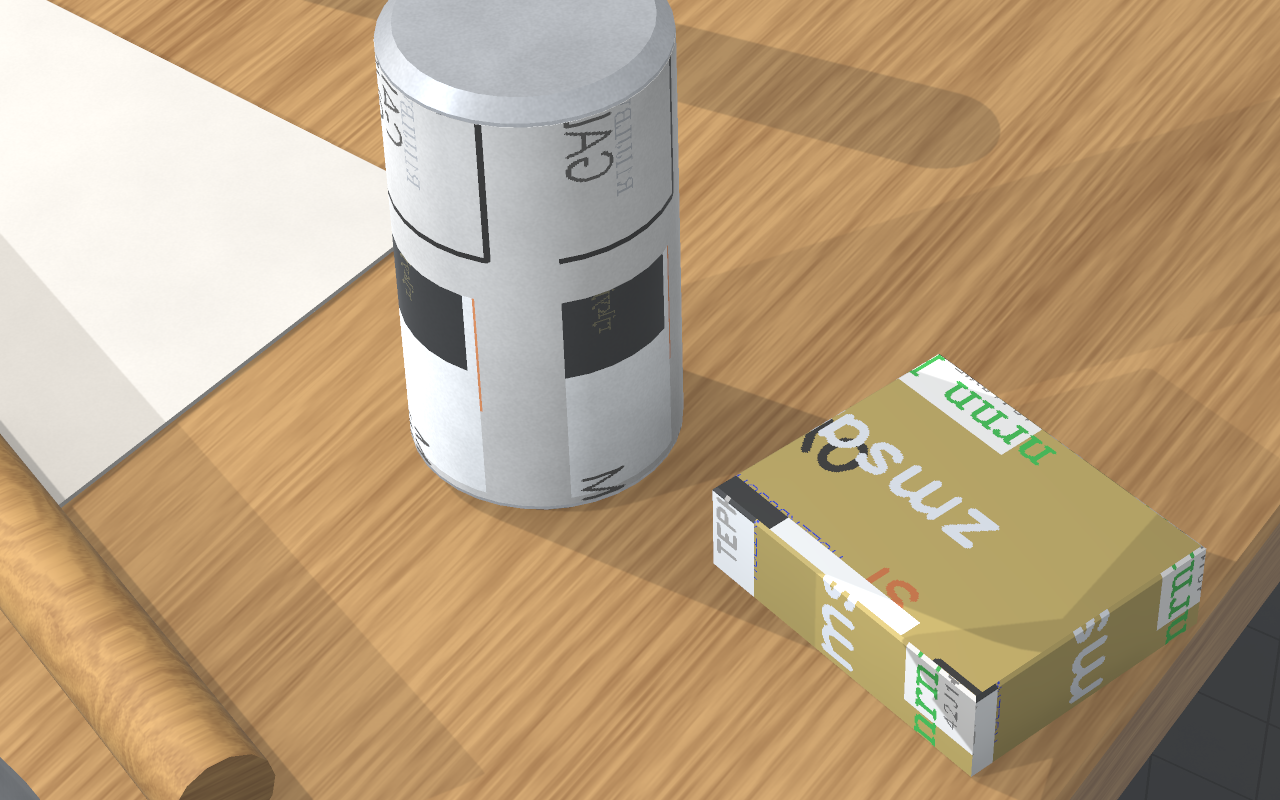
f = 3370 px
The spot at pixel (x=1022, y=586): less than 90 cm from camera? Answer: yes
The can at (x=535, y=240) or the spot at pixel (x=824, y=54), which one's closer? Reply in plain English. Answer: Comparing the spot at pixel (x=824, y=54) and the can at (x=535, y=240), the smaller distance from the camera belongs to the can at (x=535, y=240).
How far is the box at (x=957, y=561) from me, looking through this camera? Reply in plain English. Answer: The camera sees the box at (x=957, y=561) at a depth of 74.4 cm.
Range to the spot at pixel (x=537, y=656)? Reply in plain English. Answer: The image puts the spot at pixel (x=537, y=656) at a depth of 76.1 cm.
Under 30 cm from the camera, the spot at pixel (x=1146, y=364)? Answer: no
